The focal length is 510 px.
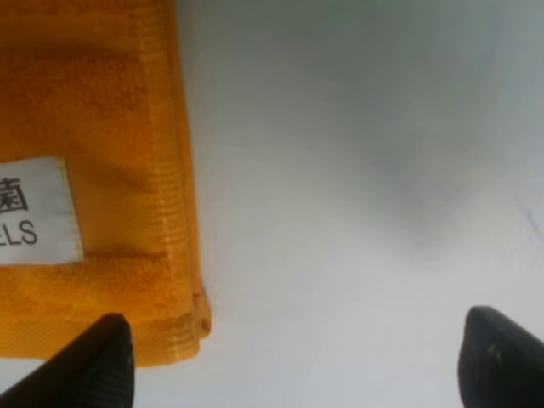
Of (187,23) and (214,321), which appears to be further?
(214,321)

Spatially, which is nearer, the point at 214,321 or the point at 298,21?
the point at 298,21

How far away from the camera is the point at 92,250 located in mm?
132

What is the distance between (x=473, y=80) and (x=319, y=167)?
0.041 m

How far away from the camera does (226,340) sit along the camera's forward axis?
153mm

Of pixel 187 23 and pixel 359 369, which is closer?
pixel 187 23

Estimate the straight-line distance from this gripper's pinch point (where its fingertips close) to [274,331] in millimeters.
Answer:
28

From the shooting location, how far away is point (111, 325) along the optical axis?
0.372 feet

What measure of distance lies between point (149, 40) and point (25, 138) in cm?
3.7

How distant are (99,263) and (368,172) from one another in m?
0.072

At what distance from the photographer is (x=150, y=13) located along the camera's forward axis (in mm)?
108

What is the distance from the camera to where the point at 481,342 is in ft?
0.364

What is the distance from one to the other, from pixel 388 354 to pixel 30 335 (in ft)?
0.334

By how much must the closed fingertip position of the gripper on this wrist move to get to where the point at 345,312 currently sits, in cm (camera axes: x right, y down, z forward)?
(1.6, 0.0, 2.3)

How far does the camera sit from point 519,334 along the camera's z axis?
104 mm

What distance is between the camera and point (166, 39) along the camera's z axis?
0.113 m

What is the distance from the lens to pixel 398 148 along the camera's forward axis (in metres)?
0.127

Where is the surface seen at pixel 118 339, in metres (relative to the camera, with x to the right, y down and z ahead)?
(-0.034, 0.028, 0.112)

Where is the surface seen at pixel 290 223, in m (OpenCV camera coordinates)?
(0.004, 0.004, 0.137)

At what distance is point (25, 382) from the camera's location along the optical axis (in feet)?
0.299

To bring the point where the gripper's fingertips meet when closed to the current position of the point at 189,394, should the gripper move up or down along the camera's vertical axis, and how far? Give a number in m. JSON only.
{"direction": "down", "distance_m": 0.029}

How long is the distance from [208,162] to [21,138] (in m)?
0.043

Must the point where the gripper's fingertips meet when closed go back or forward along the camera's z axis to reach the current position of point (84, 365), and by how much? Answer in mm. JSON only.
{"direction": "back", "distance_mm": 27}

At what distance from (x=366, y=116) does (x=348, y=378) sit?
80mm

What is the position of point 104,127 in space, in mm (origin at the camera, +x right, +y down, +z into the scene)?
(-39, -18, 118)
